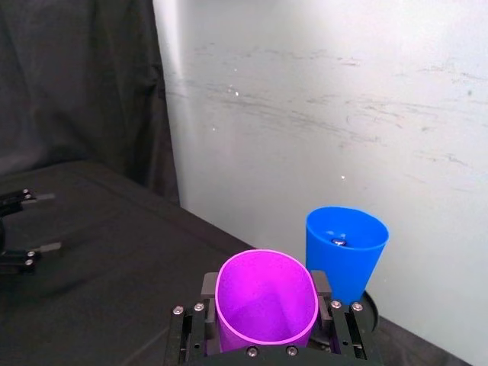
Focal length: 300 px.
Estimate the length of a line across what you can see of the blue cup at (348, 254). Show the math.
Physical span: about 5.5 cm
Edges: (307, 236), (375, 267)
Span in the image = sqrt((375 - 307)^2 + (267 - 236)^2) = 75 px
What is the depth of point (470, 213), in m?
0.54
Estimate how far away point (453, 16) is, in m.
0.47
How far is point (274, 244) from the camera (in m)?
0.88
